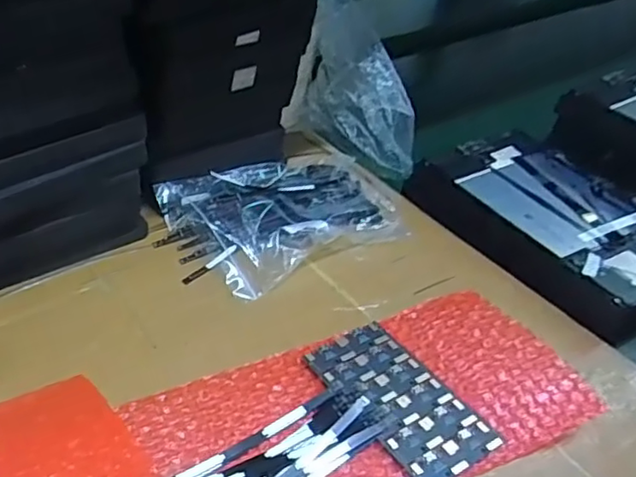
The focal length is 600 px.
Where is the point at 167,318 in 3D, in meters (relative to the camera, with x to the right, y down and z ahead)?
(-0.125, 0.067, 0.481)

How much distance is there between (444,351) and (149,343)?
237 mm

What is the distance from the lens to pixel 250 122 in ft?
2.063

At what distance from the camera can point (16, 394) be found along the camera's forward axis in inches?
15.55

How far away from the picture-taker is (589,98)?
753mm

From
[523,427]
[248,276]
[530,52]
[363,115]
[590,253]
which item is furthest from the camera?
[530,52]

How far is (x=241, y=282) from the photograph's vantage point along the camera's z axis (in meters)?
0.526

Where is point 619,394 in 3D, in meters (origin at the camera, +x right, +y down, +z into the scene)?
(0.228, 0.126, 0.525)

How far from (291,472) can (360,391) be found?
84 millimetres

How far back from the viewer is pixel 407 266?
23.98 inches

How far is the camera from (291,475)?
394 mm

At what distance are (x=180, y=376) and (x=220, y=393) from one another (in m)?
0.038

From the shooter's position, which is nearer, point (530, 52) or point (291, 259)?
point (291, 259)

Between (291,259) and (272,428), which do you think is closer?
(272,428)

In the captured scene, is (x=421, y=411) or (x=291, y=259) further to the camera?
(x=291, y=259)

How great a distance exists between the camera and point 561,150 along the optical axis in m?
0.749

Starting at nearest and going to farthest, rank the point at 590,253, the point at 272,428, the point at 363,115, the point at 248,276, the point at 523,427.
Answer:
the point at 272,428
the point at 523,427
the point at 248,276
the point at 590,253
the point at 363,115

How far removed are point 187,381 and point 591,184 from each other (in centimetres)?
48.2

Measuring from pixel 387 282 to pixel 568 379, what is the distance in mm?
169

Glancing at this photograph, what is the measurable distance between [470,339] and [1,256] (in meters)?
0.381

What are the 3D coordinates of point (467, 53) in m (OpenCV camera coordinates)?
(0.370, -0.479, 1.797)

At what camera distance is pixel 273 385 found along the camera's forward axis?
1.476 feet

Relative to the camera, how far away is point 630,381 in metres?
0.535
